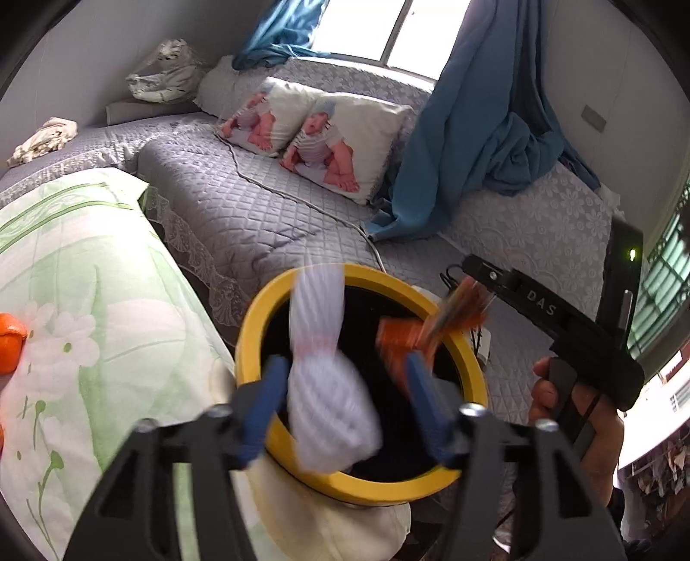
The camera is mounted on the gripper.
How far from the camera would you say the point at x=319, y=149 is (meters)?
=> 0.79
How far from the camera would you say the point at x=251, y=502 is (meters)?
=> 0.11
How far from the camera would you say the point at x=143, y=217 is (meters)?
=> 0.33
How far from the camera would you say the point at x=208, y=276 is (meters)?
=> 0.57
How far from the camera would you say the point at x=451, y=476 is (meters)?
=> 0.17
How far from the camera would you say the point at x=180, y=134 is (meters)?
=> 0.85
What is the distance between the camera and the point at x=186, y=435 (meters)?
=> 0.06
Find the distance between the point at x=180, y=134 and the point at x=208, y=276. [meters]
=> 0.83
